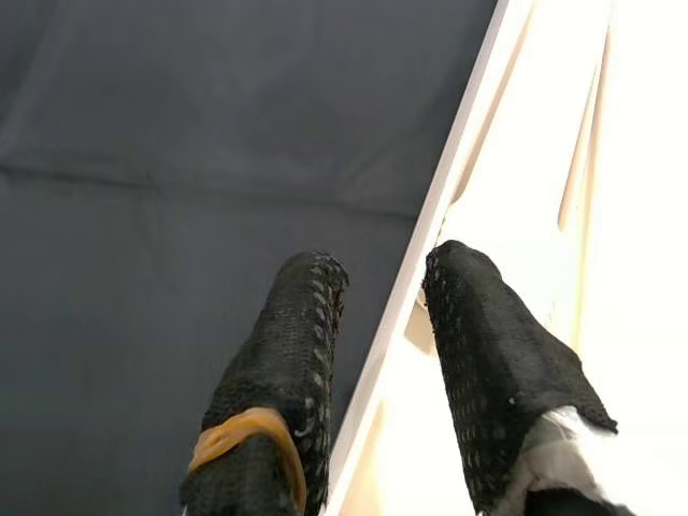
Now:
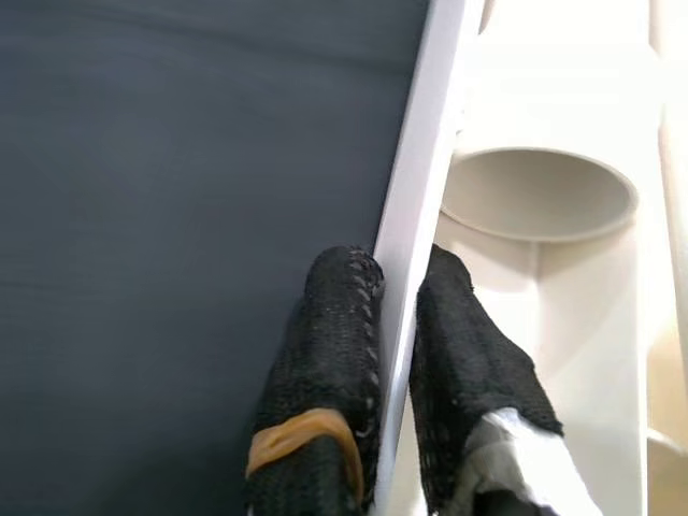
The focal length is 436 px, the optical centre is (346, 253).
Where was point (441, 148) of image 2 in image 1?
moved
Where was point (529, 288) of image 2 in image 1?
hidden
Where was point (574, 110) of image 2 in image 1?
[533, 262]
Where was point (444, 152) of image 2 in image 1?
moved
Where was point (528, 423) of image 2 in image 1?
on the gripper
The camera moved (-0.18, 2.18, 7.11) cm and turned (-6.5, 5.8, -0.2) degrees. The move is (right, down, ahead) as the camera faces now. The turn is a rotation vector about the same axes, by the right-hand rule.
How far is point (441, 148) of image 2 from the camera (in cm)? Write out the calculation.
In image 1: it moved, so can't triangulate
Depth by eye ≈ 8.4 cm
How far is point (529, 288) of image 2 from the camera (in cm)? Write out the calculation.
In image 1: hidden, so can't triangulate
Depth by eye ≈ 16.9 cm
